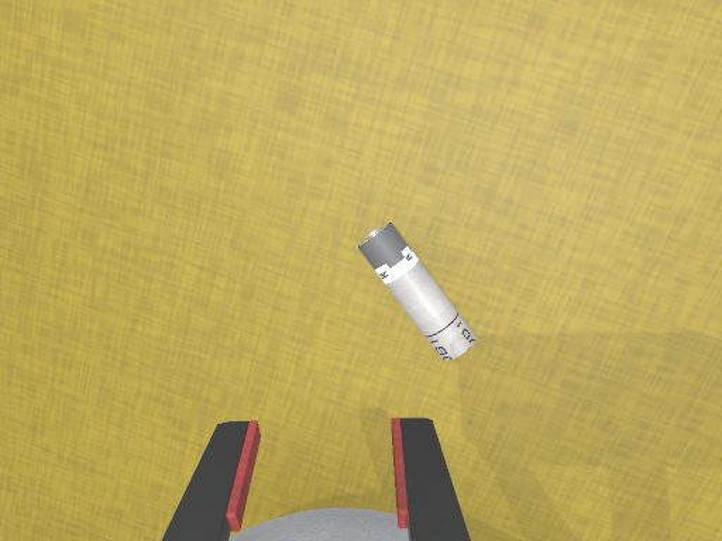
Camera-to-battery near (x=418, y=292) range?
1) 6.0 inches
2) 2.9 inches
1)
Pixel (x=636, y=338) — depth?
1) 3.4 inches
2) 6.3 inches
2)
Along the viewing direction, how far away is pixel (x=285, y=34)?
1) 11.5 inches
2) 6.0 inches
2)
